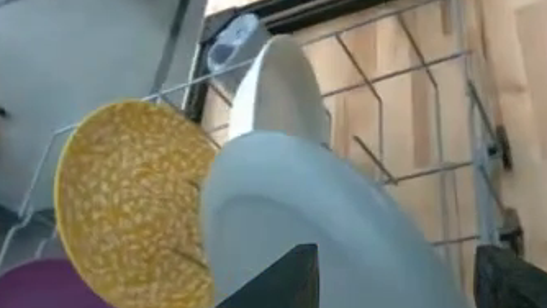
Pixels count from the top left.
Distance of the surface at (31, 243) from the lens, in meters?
2.409m.
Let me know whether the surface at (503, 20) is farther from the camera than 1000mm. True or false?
False.
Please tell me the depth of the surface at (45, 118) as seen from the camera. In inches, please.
109.7in.
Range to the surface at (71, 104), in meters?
2.735m.
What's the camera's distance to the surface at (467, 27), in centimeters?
62.7cm.
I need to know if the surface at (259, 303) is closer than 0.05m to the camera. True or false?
False.
